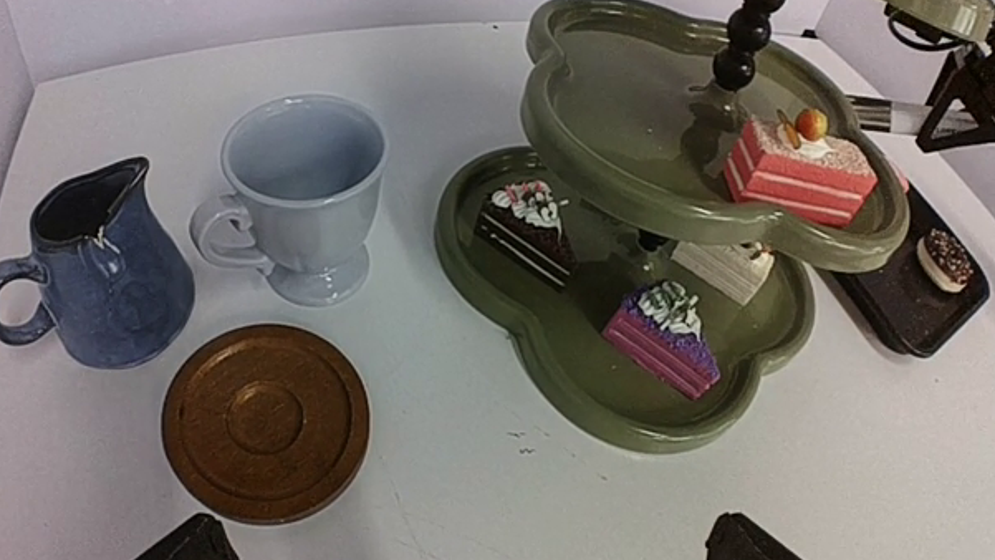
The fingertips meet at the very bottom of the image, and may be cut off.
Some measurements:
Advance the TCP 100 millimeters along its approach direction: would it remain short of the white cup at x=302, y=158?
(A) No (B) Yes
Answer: B
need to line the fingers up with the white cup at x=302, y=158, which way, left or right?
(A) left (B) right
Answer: A
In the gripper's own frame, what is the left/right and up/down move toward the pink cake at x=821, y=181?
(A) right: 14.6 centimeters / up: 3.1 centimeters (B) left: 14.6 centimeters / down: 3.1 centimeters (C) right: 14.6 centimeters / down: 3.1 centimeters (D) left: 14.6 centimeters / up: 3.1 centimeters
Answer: A
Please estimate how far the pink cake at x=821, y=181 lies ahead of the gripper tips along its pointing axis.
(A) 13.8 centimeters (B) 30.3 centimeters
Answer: A
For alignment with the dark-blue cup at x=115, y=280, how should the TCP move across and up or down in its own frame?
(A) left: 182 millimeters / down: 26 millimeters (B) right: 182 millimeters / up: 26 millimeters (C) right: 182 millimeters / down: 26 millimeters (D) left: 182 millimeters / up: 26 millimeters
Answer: A
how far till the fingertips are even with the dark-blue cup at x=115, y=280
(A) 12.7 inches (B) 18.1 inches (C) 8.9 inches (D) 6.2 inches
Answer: D
